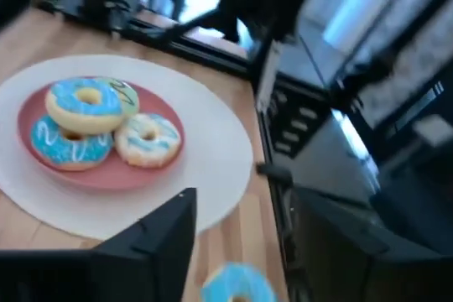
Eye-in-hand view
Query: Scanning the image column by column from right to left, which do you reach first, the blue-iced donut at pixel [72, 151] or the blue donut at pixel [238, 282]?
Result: the blue donut
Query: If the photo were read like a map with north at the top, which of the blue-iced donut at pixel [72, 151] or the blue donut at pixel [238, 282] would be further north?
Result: the blue-iced donut
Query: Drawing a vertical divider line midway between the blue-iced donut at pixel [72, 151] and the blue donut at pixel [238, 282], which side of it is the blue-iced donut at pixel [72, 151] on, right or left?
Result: left
